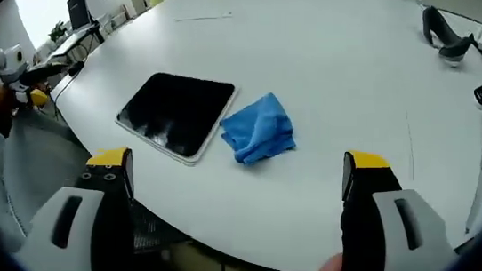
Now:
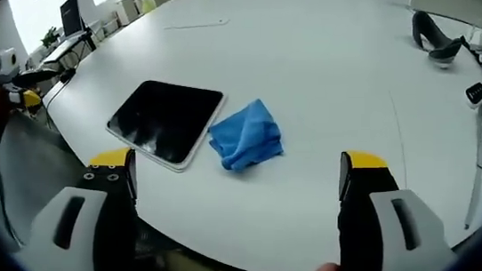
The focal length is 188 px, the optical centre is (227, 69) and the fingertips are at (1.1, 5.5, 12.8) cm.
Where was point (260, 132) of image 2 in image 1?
[273, 126]
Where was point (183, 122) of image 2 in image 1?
[195, 115]
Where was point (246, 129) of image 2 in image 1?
[259, 123]
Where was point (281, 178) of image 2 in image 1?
[292, 172]
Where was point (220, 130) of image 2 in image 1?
[232, 123]
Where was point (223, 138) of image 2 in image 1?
[235, 131]
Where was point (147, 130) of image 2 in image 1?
[157, 123]
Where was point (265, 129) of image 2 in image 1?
[278, 123]
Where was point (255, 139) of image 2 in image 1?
[268, 133]
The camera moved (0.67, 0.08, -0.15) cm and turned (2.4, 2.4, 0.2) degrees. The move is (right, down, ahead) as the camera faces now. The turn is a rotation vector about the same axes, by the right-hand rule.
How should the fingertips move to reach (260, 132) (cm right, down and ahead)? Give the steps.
Same point in image 1: (273, 126)
Lens distortion: small
With the camera's turn undone = (273, 126) rotated by (-2.4, -2.4, -0.2) degrees = (266, 134)
Parallax in x = 266 - 260 = 6 px, too small to triangulate
Depth by eye ≈ 22.2 cm
Right of the camera ≈ 4.1 cm
Down from the camera ≈ 7.9 cm
From the fingertips = (right, down, depth) - fingertips = (4.1, 7.9, 22.2) - (1.1, 5.5, 12.8) = (3.0, 2.4, 9.4) cm
Between the fingers? no
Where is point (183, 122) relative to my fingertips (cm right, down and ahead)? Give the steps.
Same point in image 1: (195, 115)
Lens distortion: small
With the camera's turn undone = (195, 115) rotated by (-2.4, -2.4, -0.2) degrees = (187, 124)
Parallax in x = 187 - 183 = 4 px, too small to triangulate
Depth by eye ≈ 30.1 cm
Right of the camera ≈ -7.3 cm
Down from the camera ≈ 8.8 cm
From the fingertips = (right, down, depth) - fingertips = (-7.3, 8.8, 30.1) - (1.1, 5.5, 12.8) = (-8.4, 3.3, 17.3) cm
Between the fingers? no
